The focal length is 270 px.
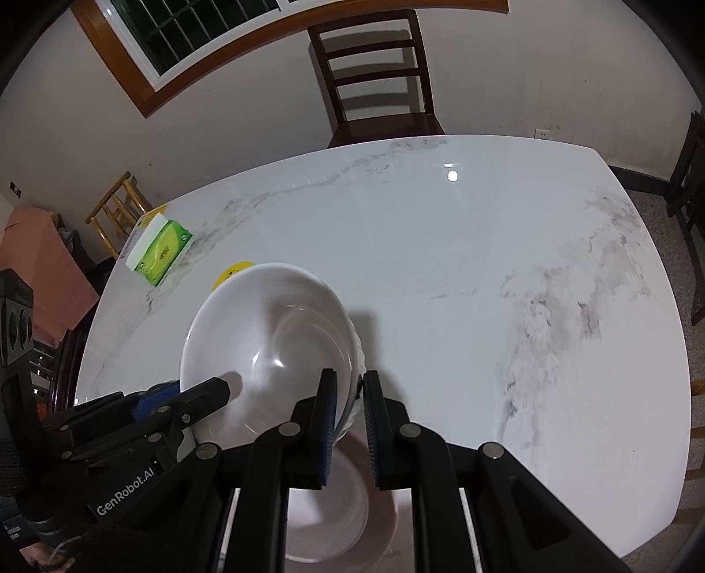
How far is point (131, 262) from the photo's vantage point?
41.6 cm

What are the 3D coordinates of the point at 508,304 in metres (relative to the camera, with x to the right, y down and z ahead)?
(0.176, 0.000, 0.260)

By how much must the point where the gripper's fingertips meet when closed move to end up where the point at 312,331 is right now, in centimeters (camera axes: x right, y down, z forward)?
(-2.3, -2.0, 3.8)

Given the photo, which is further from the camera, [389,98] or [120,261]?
[389,98]

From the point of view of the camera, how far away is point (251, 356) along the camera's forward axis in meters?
0.17

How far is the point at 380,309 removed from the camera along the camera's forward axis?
0.30 meters

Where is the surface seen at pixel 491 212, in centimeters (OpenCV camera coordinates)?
(19.6, -12.7, 31.7)

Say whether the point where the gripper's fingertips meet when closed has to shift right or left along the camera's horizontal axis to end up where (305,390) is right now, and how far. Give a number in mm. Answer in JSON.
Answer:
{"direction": "left", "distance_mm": 28}

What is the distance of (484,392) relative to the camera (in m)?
0.23

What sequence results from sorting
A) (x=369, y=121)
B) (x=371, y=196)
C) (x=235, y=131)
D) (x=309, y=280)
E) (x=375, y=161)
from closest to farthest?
(x=309, y=280) < (x=371, y=196) < (x=375, y=161) < (x=369, y=121) < (x=235, y=131)

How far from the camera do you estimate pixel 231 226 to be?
45.7cm

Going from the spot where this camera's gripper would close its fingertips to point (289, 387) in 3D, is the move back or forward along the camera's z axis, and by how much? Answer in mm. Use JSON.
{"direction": "forward", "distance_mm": 39}

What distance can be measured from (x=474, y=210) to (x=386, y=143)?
0.24 meters

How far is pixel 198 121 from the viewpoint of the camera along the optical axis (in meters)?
0.84

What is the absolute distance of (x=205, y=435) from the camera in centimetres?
13.2

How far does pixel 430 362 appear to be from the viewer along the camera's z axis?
0.26 meters

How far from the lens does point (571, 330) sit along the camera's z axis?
0.22 metres

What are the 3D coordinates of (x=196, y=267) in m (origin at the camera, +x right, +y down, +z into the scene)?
(-0.277, -0.068, 0.437)

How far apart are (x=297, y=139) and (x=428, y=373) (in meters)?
1.10

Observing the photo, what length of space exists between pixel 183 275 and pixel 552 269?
588mm

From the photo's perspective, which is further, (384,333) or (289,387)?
(384,333)

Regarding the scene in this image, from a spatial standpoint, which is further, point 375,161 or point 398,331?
point 375,161

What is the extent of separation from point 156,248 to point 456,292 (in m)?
0.53

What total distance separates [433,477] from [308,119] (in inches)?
46.05

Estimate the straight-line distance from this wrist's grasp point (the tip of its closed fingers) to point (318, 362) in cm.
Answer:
4.0

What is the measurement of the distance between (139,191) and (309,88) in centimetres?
113.9

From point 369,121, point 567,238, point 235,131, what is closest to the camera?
point 567,238
